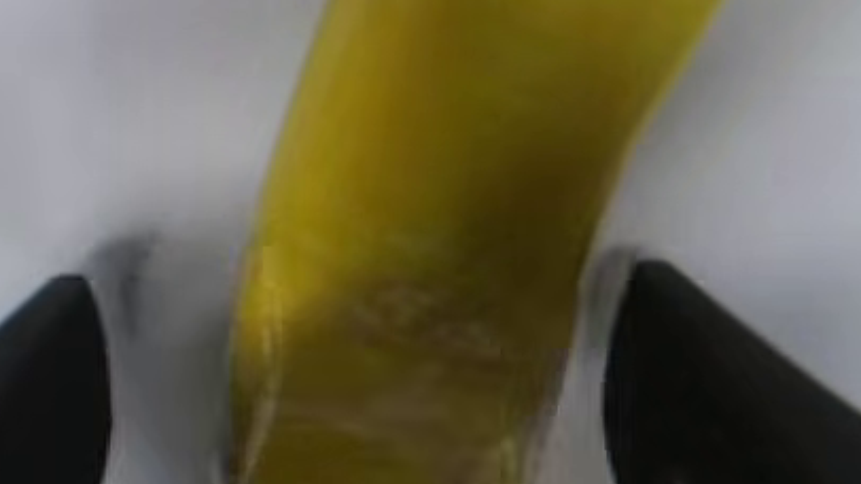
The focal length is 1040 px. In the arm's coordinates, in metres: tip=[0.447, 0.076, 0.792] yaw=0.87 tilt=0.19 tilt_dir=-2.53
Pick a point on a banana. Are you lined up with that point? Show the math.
Banana: at (535, 179)
Where the gripper would land: (362, 348)
Offset right in the image ≈ 0.019 m
Offset up in the image ≈ 0.021 m
Image right, in the arm's axes = (cos(yaw), sin(yaw)) = (cos(0.87), sin(0.87)) = (0.645, 0.764)
Image up, in the arm's axes = (-sin(yaw), cos(yaw)) = (-0.764, 0.645)
Move = offset right × image right + offset up × image up = 0.019 × (0.645, 0.764) + 0.021 × (-0.764, 0.645) = (-0.004, 0.028) m
Target = tip + move = (0.447, 0.076) + (-0.004, 0.028) = (0.443, 0.104) m
Distance to move = √((-0.004)² + 0.028²) = 0.028 m
Lined up (within 0.02 m)? 0.028 ≥ 0.02, so no
